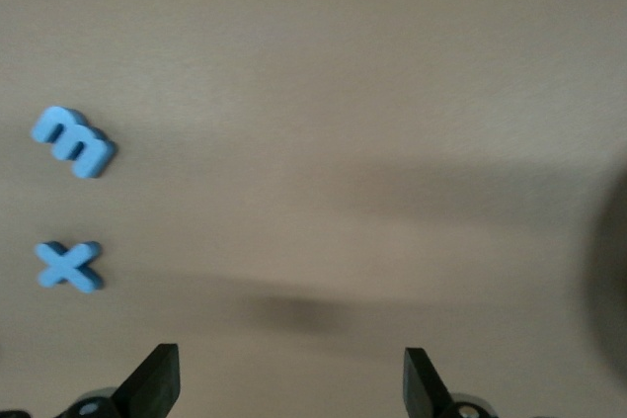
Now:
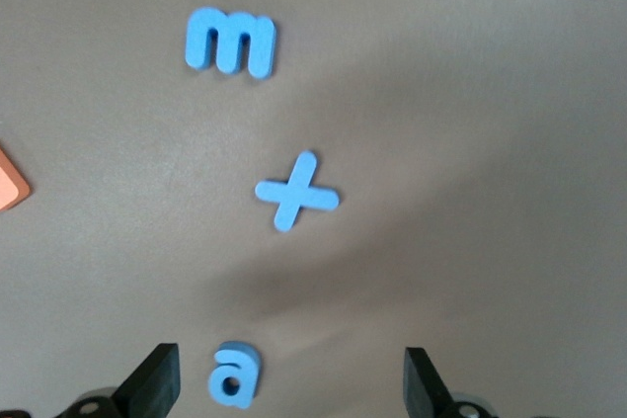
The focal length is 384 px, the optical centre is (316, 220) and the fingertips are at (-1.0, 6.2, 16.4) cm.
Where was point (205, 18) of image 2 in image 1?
[59, 115]
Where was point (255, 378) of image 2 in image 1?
out of view
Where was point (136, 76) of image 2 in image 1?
out of view
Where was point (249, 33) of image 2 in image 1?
[87, 144]
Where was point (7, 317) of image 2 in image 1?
out of view
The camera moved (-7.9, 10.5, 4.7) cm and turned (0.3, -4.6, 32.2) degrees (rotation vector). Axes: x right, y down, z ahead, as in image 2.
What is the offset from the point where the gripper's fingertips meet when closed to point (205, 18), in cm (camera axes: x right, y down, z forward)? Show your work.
Same point in image 1: (59, 115)
Lens distortion: small
Without the rotation = (59, 115) rotated by (-0.3, 4.6, -32.2) degrees = (86, 259)
Shift in y = 259 - 18 = 241 px
Pixels from centre = 259 - 220 = 39 px
Depth = (focal length * move down - pixels from centre * move ahead) / shift = (384 * 10.5 - 39 * 4.7) / 241 = (4032 - 183.3) / 241 = 3848.7 / 241 = 16.0 cm
Right of the camera = (x - centre x) * depth / focal length = (205 - 316) * 16.0 / 384 = -4.6 cm
Down from the camera = (y - centre y) * depth / focal length = (18 - 220) * 16.0 / 384 = -8.4 cm
Offset = (right, down, depth) - fingertips = (-4.6, -8.4, 16.0) - (-1.0, 6.2, 16.4) = (-3.6, -14.6, -0.4) cm
Between the fingers? no
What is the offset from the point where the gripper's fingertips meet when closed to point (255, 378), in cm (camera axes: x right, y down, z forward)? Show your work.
Same point in image 1: out of view, so can't triangulate
Depth by eye ≈ 19.7 cm
Right of the camera = (x - centre x) * depth / focal length = (255 - 316) * 19.7 / 384 = -3.1 cm
Down from the camera = (y - centre y) * depth / focal length = (378 - 220) * 19.7 / 384 = 8.1 cm
Offset = (right, down, depth) - fingertips = (-3.1, 8.1, 19.7) - (-1.0, 6.2, 16.4) = (-2.1, 1.9, 3.3) cm
Between the fingers? no
